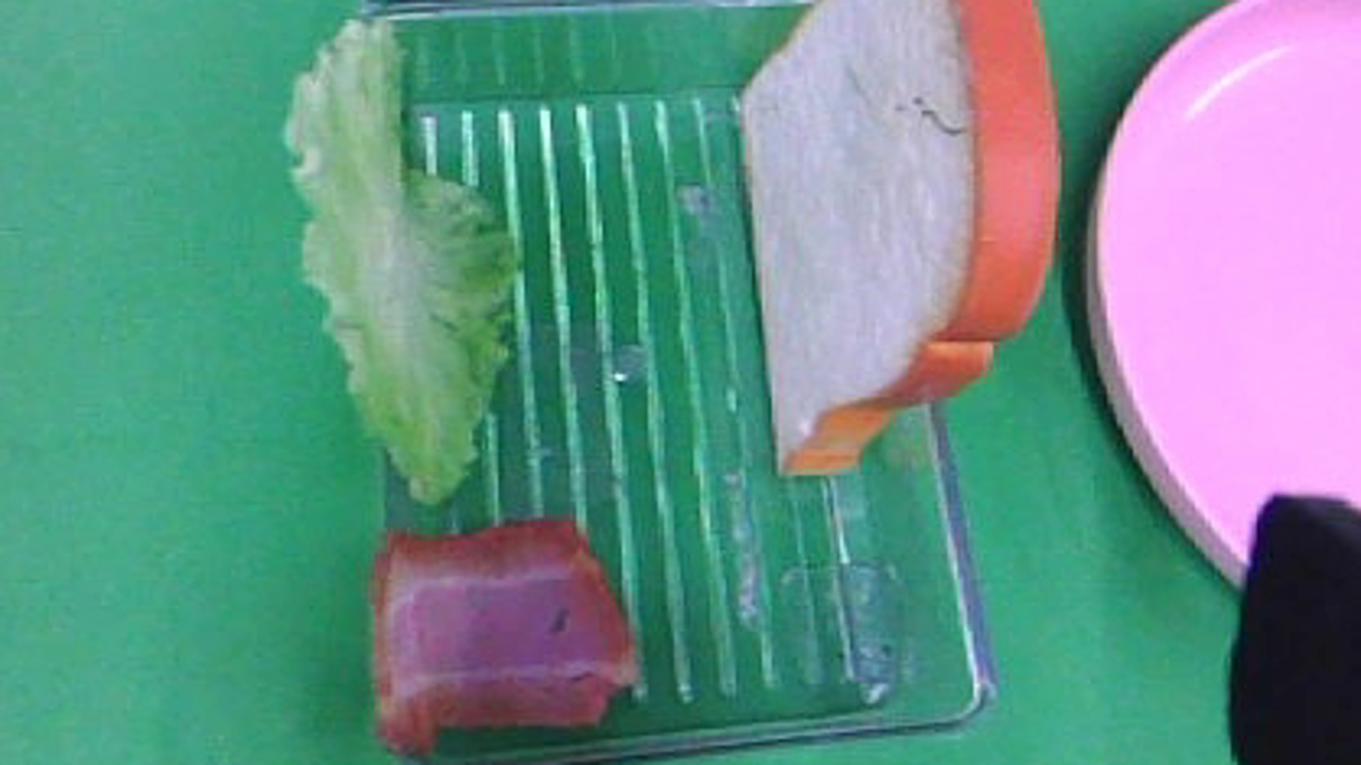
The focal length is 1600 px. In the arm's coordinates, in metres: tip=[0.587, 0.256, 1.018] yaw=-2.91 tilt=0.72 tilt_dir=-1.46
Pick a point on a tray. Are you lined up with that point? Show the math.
Tray: pixel (796, 607)
Spot straight below the gripper: (432, 724)
Offset right in the image ~ 0.092 m
Offset up in the image ~ 0.030 m
Image right, in the arm's axes = (cos(yaw), sin(yaw)) = (cos(-2.91), sin(-2.91)) = (-0.973, -0.230)
Image up, in the arm's axes = (-sin(yaw), cos(yaw)) = (0.230, -0.973)
Move = offset right * image right + offset up * image up = 0.092 * (-0.973, -0.230) + 0.030 * (0.230, -0.973) = (-0.083, -0.050) m
Goal = tip + move = (0.587, 0.256) + (-0.083, -0.050) = (0.504, 0.206) m
Length of the move = sqrt((-0.083)**2 + (-0.050)**2) = 0.097 m
Lined up (within 0.02 m)? 0.097 >= 0.02, so no
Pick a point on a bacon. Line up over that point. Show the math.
Bacon: pixel (499, 623)
Spot straight below the gripper: (432, 724)
Offset right in the image ~ 0.017 m
Offset up in the image ~ 0.024 m
Image right, in the arm's axes = (cos(yaw), sin(yaw)) = (cos(-2.91), sin(-2.91)) = (-0.973, -0.230)
Image up, in the arm's axes = (-sin(yaw), cos(yaw)) = (0.230, -0.973)
Move = offset right * image right + offset up * image up = 0.017 * (-0.973, -0.230) + 0.024 * (0.230, -0.973) = (-0.011, -0.027) m
Goal = tip + move = (0.587, 0.256) + (-0.011, -0.027) = (0.576, 0.229) m
Length of the move = sqrt((-0.011)**2 + (-0.027)**2) = 0.029 m
Already lined up (within 0.02 m)? 0.029 >= 0.02, so no
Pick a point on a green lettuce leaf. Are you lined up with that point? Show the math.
Green lettuce leaf: pixel (411, 258)
Spot straight below the gripper: (432, 724)
Offset right in the image ~ -0.010 m
Offset up in the image ~ 0.111 m
Image right, in the arm's axes = (cos(yaw), sin(yaw)) = (cos(-2.91), sin(-2.91)) = (-0.973, -0.230)
Image up, in the arm's axes = (-sin(yaw), cos(yaw)) = (0.230, -0.973)
Move = offset right * image right + offset up * image up = -0.010 * (-0.973, -0.230) + 0.111 * (0.230, -0.973) = (0.035, -0.106) m
Goal = tip + move = (0.587, 0.256) + (0.035, -0.106) = (0.622, 0.150) m
Length of the move = sqrt(0.035**2 + (-0.106)**2) = 0.112 m
Lined up (within 0.02 m)? 0.112 >= 0.02, so no
